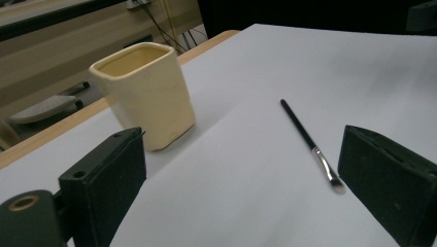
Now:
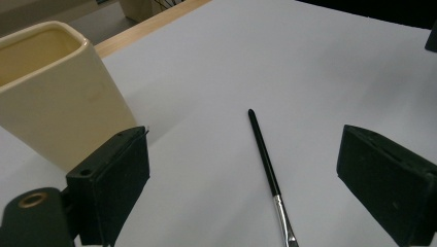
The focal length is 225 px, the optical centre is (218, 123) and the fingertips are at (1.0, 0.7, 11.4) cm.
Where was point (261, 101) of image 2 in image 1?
[287, 94]
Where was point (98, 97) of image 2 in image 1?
[176, 88]
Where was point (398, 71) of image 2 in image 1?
[398, 64]
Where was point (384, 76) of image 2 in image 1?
[387, 69]
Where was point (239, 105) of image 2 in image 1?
[271, 98]
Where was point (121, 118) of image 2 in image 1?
[187, 110]
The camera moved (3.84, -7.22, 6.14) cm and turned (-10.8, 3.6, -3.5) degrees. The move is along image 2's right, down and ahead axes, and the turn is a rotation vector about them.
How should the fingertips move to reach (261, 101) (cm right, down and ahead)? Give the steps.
Same point in image 1: (287, 94)
Lens distortion: small
Corrected for the turn = (287, 94) rotated by (10.8, -3.6, 3.5) degrees = (277, 54)
Parallax in y = 54 - 101 = -47 px
Pixels from centre = 54 - 123 = -69 px
Depth = (focal length * move down - pixels from centre * move ahead) / parallax = (225 * (-7.22) - (-69) * 6.14) / (-47) = (-1624.5 - (-423.66)) / (-47) = -1200.84 / (-47) = 25.5 cm
Right of the camera = (x - centre x) * depth / focal length = (261 - 218) * 25.5 / 225 = 4.9 cm
Down from the camera = (y - centre y) * depth / focal length = (101 - 123) * 25.5 / 225 = -2.5 cm
From the fingertips = (right, down, depth) - fingertips = (4.9, -2.5, 25.5) - (1.0, 0.7, 11.4) = (3.9, -3.2, 14.1) cm
If I closed now, would that point be between the fingertips? no
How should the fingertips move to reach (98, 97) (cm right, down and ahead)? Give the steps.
Same point in image 1: (176, 88)
Lens distortion: small
Corrected for the turn = (176, 88) rotated by (10.8, -3.6, 3.5) degrees = (162, 39)
Parallax in x = 162 - 98 = 64 px
Pixels from centre = 162 - 218 = -56 px
Depth = (focal length * move right - pixels from centre * move ahead) / parallax = (225 * 3.84 - (-56) * 6.14) / 64 = (864 - (-343.84)) / 64 = 1207.84 / 64 = 18.9 cm
Right of the camera = (x - centre x) * depth / focal length = (98 - 218) * 18.9 / 225 = -10.1 cm
Down from the camera = (y - centre y) * depth / focal length = (97 - 123) * 18.9 / 225 = -2.2 cm
From the fingertips = (right, down, depth) - fingertips = (-10.1, -2.2, 18.9) - (1.0, 0.7, 11.4) = (-11.1, -2.9, 7.5) cm
If I closed now, would that point be between the fingertips? no
